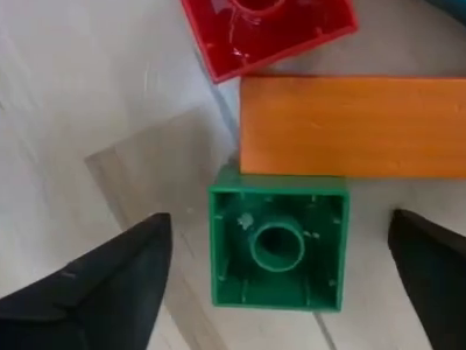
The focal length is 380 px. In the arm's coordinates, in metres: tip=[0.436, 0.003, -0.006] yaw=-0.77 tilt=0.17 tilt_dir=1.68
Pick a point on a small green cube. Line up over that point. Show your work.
Small green cube: pixel (277, 250)
Where the gripper would land: (293, 233)
Gap right in the picture ≈ -0.003 m
Gap up in the picture ≈ 0.003 m
Picture right, in the arm's axes = (cos(yaw), sin(yaw)) = (cos(-0.77), sin(-0.77)) = (0.718, -0.696)
Picture up, in the arm's axes = (-sin(yaw), cos(yaw)) = (0.696, 0.718)
Move = gap right × picture right + gap up × picture up = -0.003 × (0.718, -0.696) + 0.003 × (0.696, 0.718) = (0.000, 0.004) m
New position = tip + move = (0.436, 0.003) + (0.000, 0.004) = (0.436, 0.007) m
Distance to move = √(0.000² + 0.004²) = 0.004 m
Lined up before the move (within 0.02 m)? 0.004 < 0.02, so yes
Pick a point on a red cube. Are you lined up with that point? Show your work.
Red cube: pixel (260, 6)
Where the gripper would land: (293, 233)
Gap right in the picture ≈ -0.007 m
Gap up in the picture ≈ 0.059 m
Picture right, in the arm's axes = (cos(yaw), sin(yaw)) = (cos(-0.77), sin(-0.77)) = (0.718, -0.696)
Picture up, in the arm's axes = (-sin(yaw), cos(yaw)) = (0.696, 0.718)
Move = gap right × picture right + gap up × picture up = -0.007 × (0.718, -0.696) + 0.059 × (0.696, 0.718) = (0.036, 0.047) m
New position = tip + move = (0.436, 0.003) + (0.036, 0.047) = (0.472, 0.050) m
Distance to move = √(0.036² + 0.047²) = 0.059 m
Lined up (within 0.02 m)? 0.059 ≥ 0.02, so no
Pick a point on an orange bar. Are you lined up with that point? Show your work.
Orange bar: pixel (400, 126)
Where the gripper would land: (293, 233)
Gap right in the picture ≈ 0.025 m
Gap up in the picture ≈ 0.034 m
Picture right, in the arm's axes = (cos(yaw), sin(yaw)) = (cos(-0.77), sin(-0.77)) = (0.718, -0.696)
Picture up, in the arm's axes = (-sin(yaw), cos(yaw)) = (0.696, 0.718)
Move = gap right × picture right + gap up × picture up = 0.025 × (0.718, -0.696) + 0.034 × (0.696, 0.718) = (0.042, 0.007) m
New position = tip + move = (0.436, 0.003) + (0.042, 0.007) = (0.478, 0.010) m
Distance to move = √(0.042² + 0.007²) = 0.043 m
Lined up (within 0.02 m)? 0.043 ≥ 0.02, so no
